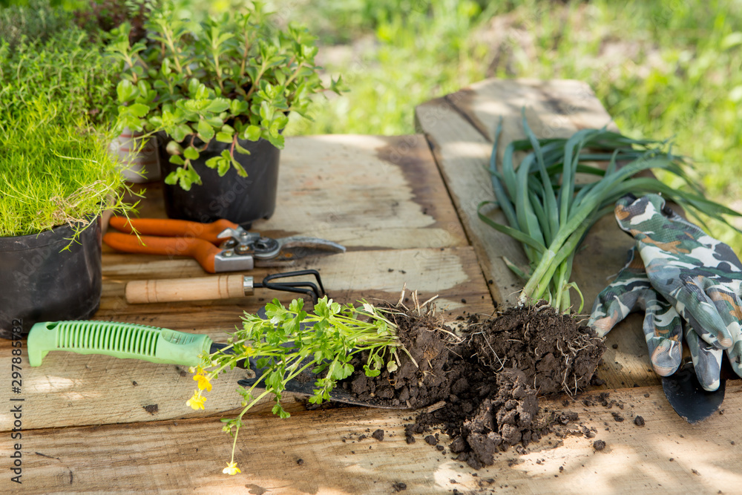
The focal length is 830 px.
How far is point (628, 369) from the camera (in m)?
0.648
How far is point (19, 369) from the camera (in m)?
0.622
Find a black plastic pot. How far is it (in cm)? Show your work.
Location: (225, 187)
Edges: (165, 196), (277, 176)
Size in pixels = √((277 − 165)² + (196 − 176)²) = 114 px
Physical size ≈ 10.2 cm
Distance from the camera = focal length × physical size / size in pixels = 830 × 10.2 / 114 = 74.3 cm
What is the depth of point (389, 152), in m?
0.892
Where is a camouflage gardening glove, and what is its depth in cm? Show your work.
Location: (654, 323)
Edges: (611, 283), (718, 383)
Size in pixels = √((718 − 611)² + (383 − 283)²) = 146 px
Physical size ≈ 11.7 cm
Distance from the camera = focal length × physical size / size in pixels = 830 × 11.7 / 146 = 66.5 cm
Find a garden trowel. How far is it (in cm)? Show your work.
Location: (157, 349)
Edges: (33, 329), (406, 406)
Size in pixels = √((406 − 33)² + (406 − 329)²) = 381 px
Physical size ≈ 27.8 cm
Distance from the camera = focal length × physical size / size in pixels = 830 × 27.8 / 381 = 60.6 cm
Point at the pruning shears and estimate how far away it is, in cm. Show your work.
Location: (212, 243)
Edges: (105, 234), (343, 250)
Size in pixels = √((343 − 105)² + (250 − 234)²) = 239 px
Physical size ≈ 20.9 cm
Distance from the camera = focal length × physical size / size in pixels = 830 × 20.9 / 239 = 72.6 cm
